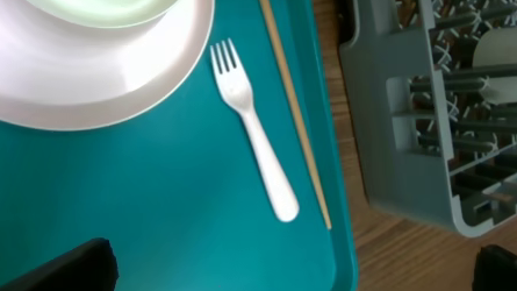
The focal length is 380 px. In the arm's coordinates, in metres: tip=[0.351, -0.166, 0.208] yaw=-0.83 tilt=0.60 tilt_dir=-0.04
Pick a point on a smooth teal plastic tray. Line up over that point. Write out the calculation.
Smooth teal plastic tray: pixel (146, 183)
Spot straight below the gripper: (172, 157)
Gap right in the picture ≈ -0.018 m
Gap up in the picture ≈ -0.018 m
Picture right, in the arm's axes = (cos(yaw), sin(yaw)) = (cos(-0.83), sin(-0.83)) = (0.675, -0.738)
Picture up, in the arm's axes = (-sin(yaw), cos(yaw)) = (0.738, 0.675)
Move = gap right · picture right + gap up · picture up = -0.018 · (0.675, -0.738) + (-0.018) · (0.738, 0.675) = (-0.025, 0.001) m
Target = tip + move = (0.351, -0.166) + (-0.025, 0.001) = (0.326, -0.165) m
Distance to move = √((-0.025)² + 0.001²) = 0.025 m
Already lined up (within 0.02 m)? 0.025 ≥ 0.02, so no
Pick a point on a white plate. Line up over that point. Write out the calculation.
White plate: pixel (48, 73)
Spot straight below the gripper: (172, 157)
Gap right in the picture ≈ -0.078 m
Gap up in the picture ≈ 0.059 m
Picture right, in the arm's axes = (cos(yaw), sin(yaw)) = (cos(-0.83), sin(-0.83)) = (0.675, -0.738)
Picture up, in the arm's axes = (-sin(yaw), cos(yaw)) = (0.738, 0.675)
Move = gap right · picture right + gap up · picture up = -0.078 · (0.675, -0.738) + 0.059 · (0.738, 0.675) = (-0.009, 0.097) m
Target = tip + move = (0.351, -0.166) + (-0.009, 0.097) = (0.342, -0.069) m
Distance to move = √((-0.009)² + 0.097²) = 0.097 m
Already lined up (within 0.02 m)? 0.097 ≥ 0.02, so no
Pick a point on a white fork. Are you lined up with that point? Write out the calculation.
White fork: pixel (234, 85)
Spot straight below the gripper: (172, 157)
Gap right in the picture ≈ 0.046 m
Gap up in the picture ≈ 0.056 m
Picture right, in the arm's axes = (cos(yaw), sin(yaw)) = (cos(-0.83), sin(-0.83)) = (0.675, -0.738)
Picture up, in the arm's axes = (-sin(yaw), cos(yaw)) = (0.738, 0.675)
Move = gap right · picture right + gap up · picture up = 0.046 · (0.675, -0.738) + 0.056 · (0.738, 0.675) = (0.072, 0.004) m
Target = tip + move = (0.351, -0.166) + (0.072, 0.004) = (0.423, -0.162) m
Distance to move = √(0.072² + 0.004²) = 0.072 m
Lined up (within 0.02 m)? 0.072 ≥ 0.02, so no
